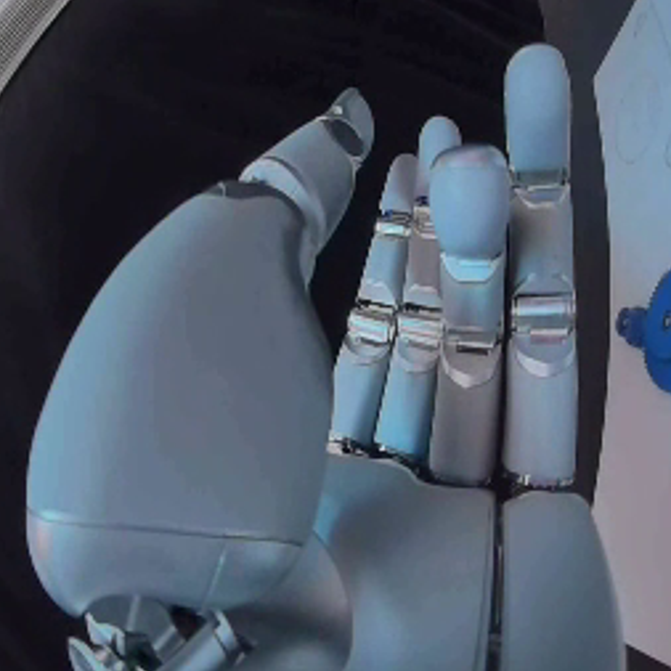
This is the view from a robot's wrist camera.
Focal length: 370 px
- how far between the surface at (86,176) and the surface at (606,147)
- Approximately 96.9cm
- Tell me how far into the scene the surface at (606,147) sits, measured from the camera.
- Approximately 27.9cm
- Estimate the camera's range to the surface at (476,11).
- Approximately 72.2cm
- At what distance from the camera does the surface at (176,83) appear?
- Approximately 71.1cm
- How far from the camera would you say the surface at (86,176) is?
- Approximately 68.6cm
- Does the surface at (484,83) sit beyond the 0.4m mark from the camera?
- Yes
